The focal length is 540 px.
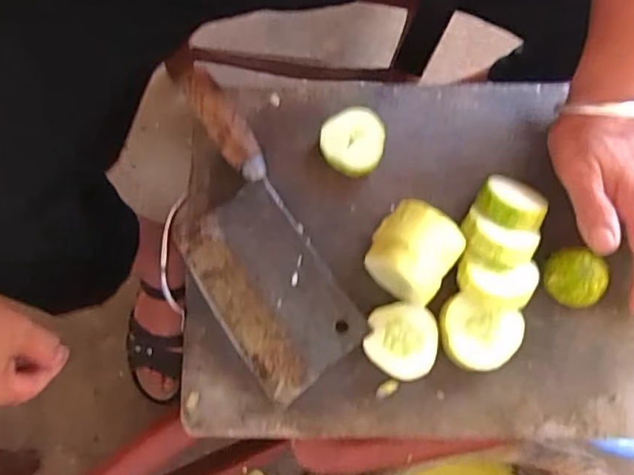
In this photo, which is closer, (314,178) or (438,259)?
(438,259)

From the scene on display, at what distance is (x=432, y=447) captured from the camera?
0.406 meters

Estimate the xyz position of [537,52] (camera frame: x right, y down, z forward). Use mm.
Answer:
(234, -198, 601)

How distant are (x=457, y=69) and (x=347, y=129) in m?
0.543

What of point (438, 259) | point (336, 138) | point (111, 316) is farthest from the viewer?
point (111, 316)

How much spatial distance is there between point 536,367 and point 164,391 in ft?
1.667

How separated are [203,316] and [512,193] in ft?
0.804

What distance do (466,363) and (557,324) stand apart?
3.14 inches

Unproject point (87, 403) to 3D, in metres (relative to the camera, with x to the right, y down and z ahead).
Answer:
(-0.321, 0.232, 0.741)

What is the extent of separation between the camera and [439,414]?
1.305ft

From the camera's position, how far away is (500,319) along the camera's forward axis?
1.290 feet

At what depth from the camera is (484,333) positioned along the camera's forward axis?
39.1 centimetres

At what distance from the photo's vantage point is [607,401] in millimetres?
402

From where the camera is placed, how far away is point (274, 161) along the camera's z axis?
1.443ft

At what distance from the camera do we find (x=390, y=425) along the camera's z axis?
15.60 inches

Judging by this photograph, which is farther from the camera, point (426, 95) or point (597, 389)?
point (426, 95)

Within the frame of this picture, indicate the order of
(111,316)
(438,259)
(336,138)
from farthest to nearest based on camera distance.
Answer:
(111,316), (336,138), (438,259)

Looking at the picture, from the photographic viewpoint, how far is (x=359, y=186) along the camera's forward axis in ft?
1.439

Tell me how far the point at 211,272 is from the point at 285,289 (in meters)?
0.059

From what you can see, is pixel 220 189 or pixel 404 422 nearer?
pixel 404 422

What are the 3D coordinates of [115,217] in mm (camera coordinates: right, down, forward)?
(-202, -20, 533)

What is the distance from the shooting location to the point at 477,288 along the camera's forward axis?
386 millimetres

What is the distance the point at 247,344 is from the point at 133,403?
447mm
